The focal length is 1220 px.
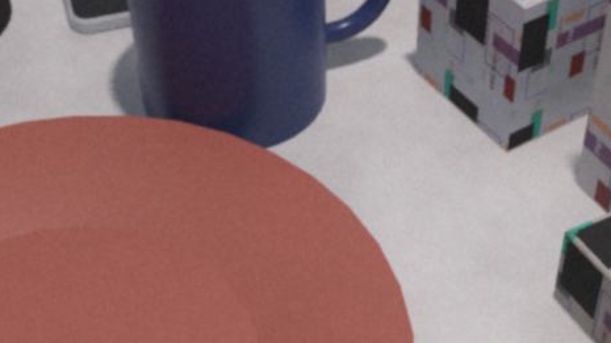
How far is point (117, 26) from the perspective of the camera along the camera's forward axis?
0.592 m

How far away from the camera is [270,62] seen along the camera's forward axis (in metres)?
0.498

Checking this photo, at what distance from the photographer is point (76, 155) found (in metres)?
0.510

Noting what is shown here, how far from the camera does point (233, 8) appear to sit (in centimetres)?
47.4

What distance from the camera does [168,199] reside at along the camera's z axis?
49.5cm

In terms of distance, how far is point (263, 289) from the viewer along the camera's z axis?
1.517 feet

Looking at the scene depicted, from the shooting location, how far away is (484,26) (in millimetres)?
501

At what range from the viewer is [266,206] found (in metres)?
0.486
